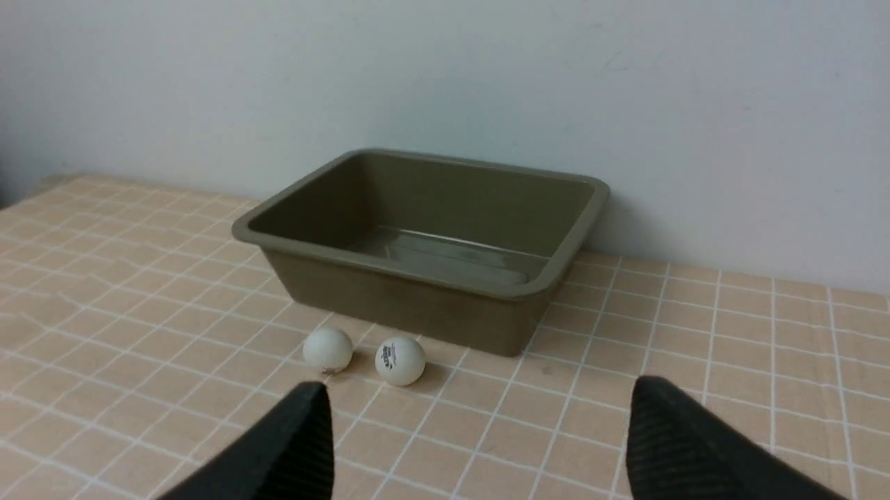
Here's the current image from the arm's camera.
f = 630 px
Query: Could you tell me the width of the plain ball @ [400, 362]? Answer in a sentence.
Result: The estimated width of the plain ball @ [400, 362] is 3.9 cm.
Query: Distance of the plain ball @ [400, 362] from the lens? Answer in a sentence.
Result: From where the picture was taken, the plain ball @ [400, 362] is about 48.9 cm away.
